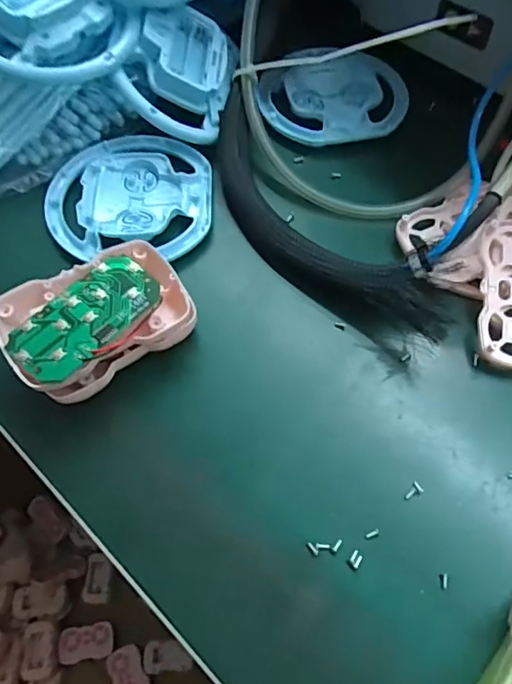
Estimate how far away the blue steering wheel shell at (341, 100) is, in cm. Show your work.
Edge pixels: (262, 117), (407, 88)
Real span ≈ 10.5 cm
Span in the image = √((407 − 262)² + (117 − 88)²) = 148 px
Focal length ≈ 520 px
Depth = focal length × real span ÷ span in the image = 520 × 10.5 ÷ 148 = 36.9 cm
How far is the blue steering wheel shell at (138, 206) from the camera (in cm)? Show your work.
Edge pixels: (43, 200), (212, 200)
Real span ≈ 10.6 cm
Span in the image = 212 − 43 = 169 px
Depth = focal length × real span ÷ span in the image = 520 × 10.6 ÷ 169 = 32.6 cm
